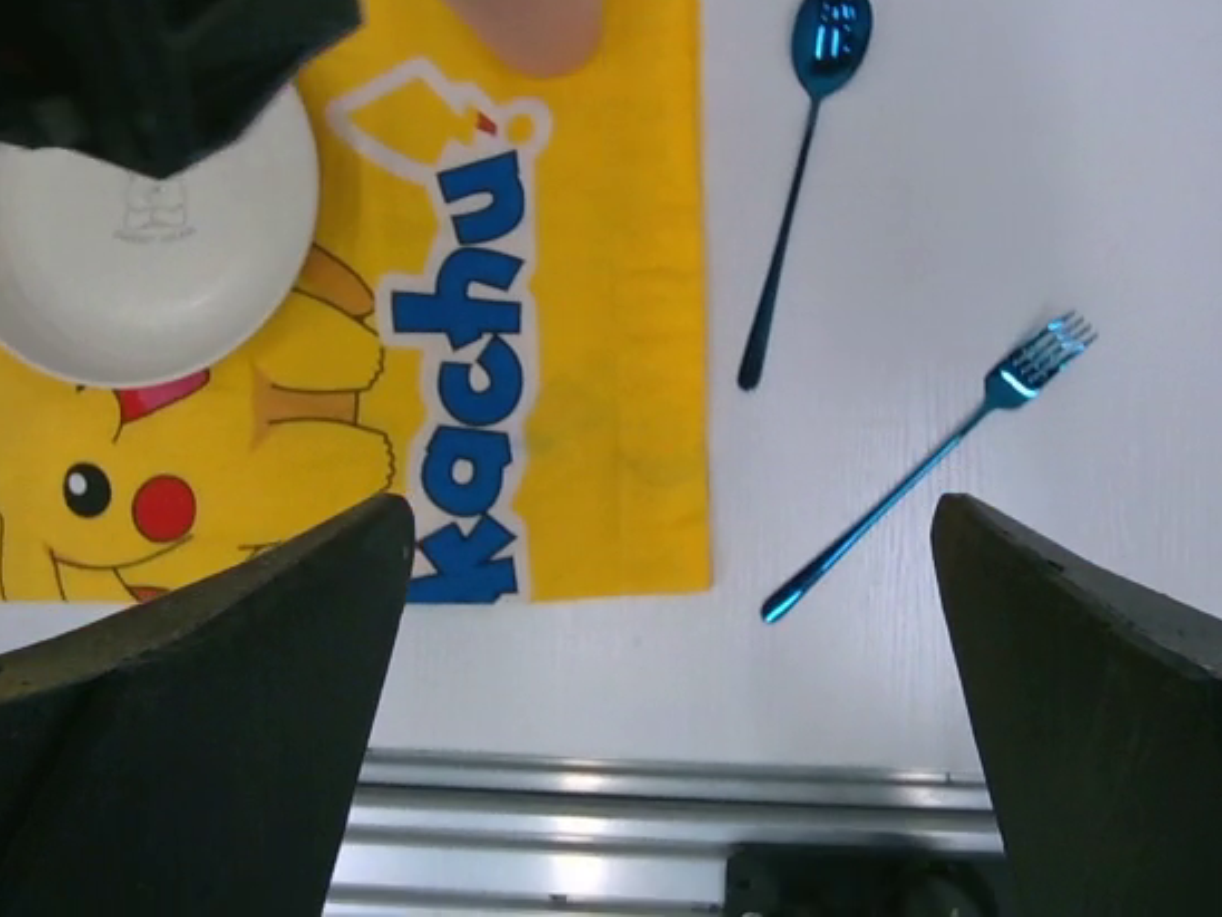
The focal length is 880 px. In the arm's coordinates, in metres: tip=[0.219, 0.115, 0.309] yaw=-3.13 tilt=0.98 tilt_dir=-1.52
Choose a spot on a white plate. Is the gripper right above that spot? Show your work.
White plate: pixel (123, 280)
Going straight down, the gripper lands at: (709, 491)
Gap right in the image ~ -0.309 m
Gap up in the image ~ 0.109 m
Image right, in the arm's axes = (cos(yaw), sin(yaw)) = (cos(-3.13), sin(-3.13)) = (-1.000, -0.012)
Image up, in the arm's axes = (-sin(yaw), cos(yaw)) = (0.012, -1.000)
Move = gap right * image right + gap up * image up = -0.309 * (-1.000, -0.012) + 0.109 * (0.012, -1.000) = (0.310, -0.105) m
New position = tip + move = (0.219, 0.115) + (0.310, -0.105) = (0.529, 0.010) m
Length of the move = sqrt(0.310**2 + (-0.105)**2) = 0.327 m
Lined up (within 0.02 m)? 0.327 >= 0.02, so no
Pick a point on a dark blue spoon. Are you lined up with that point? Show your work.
Dark blue spoon: pixel (832, 18)
Going straight down, the gripper lands at: (709, 491)
Gap right in the image ~ 0.061 m
Gap up in the image ~ 0.230 m
Image right, in the arm's axes = (cos(yaw), sin(yaw)) = (cos(-3.13), sin(-3.13)) = (-1.000, -0.012)
Image up, in the arm's axes = (-sin(yaw), cos(yaw)) = (0.012, -1.000)
Move = gap right * image right + gap up * image up = 0.061 * (-1.000, -0.012) + 0.230 * (0.012, -1.000) = (-0.058, -0.231) m
New position = tip + move = (0.219, 0.115) + (-0.058, -0.231) = (0.161, -0.116) m
Length of the move = sqrt((-0.058)**2 + (-0.231)**2) = 0.238 m
Lined up (within 0.02 m)? 0.238 >= 0.02, so no
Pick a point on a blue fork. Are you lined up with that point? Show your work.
Blue fork: pixel (1015, 382)
Going straight down, the gripper lands at: (709, 491)
Gap right in the image ~ 0.153 m
Gap up in the image ~ 0.054 m
Image right, in the arm's axes = (cos(yaw), sin(yaw)) = (cos(-3.13), sin(-3.13)) = (-1.000, -0.012)
Image up, in the arm's axes = (-sin(yaw), cos(yaw)) = (0.012, -1.000)
Move = gap right * image right + gap up * image up = 0.153 * (-1.000, -0.012) + 0.054 * (0.012, -1.000) = (-0.152, -0.056) m
New position = tip + move = (0.219, 0.115) + (-0.152, -0.056) = (0.067, 0.059) m
Length of the move = sqrt((-0.152)**2 + (-0.056)**2) = 0.162 m
Lined up (within 0.02 m)? 0.162 >= 0.02, so no
